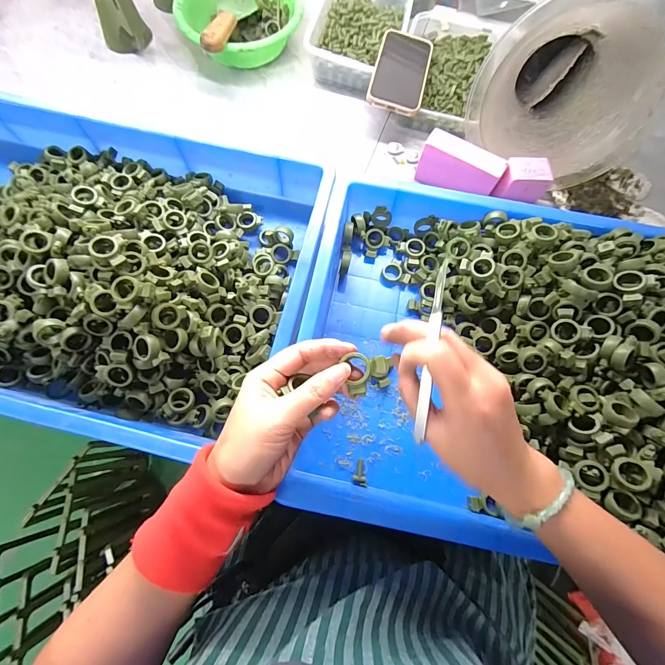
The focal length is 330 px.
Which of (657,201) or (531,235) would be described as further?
(657,201)

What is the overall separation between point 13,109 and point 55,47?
0.825 ft

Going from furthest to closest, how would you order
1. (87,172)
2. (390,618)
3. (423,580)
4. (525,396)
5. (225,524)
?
(87,172) > (525,396) > (423,580) > (390,618) > (225,524)

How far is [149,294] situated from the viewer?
320 millimetres

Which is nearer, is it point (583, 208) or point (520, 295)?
point (520, 295)

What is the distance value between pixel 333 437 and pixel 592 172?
50.1 cm

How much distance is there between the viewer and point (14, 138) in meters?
0.477

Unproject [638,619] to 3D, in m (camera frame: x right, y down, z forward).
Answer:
(0.203, 0.190, 0.232)

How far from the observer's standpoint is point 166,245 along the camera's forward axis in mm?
383

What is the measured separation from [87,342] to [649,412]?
56.0cm

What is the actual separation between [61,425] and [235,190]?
35.6 centimetres

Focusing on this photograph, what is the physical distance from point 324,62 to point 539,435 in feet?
1.992

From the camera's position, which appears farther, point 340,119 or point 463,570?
point 340,119

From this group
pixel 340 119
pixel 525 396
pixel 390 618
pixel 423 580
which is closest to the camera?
pixel 390 618

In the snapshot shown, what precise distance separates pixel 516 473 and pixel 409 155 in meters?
0.467

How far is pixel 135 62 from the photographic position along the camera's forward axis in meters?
0.552

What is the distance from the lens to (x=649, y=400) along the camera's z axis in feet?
1.032

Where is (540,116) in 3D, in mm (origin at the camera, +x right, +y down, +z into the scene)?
(317, -332, 501)

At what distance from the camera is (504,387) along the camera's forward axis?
0.238m

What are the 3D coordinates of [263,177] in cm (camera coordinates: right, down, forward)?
(-9.6, -21.5, 45.0)

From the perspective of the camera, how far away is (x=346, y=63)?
51.1 centimetres

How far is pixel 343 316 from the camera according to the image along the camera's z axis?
433 mm

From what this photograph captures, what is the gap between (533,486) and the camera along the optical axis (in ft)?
0.808
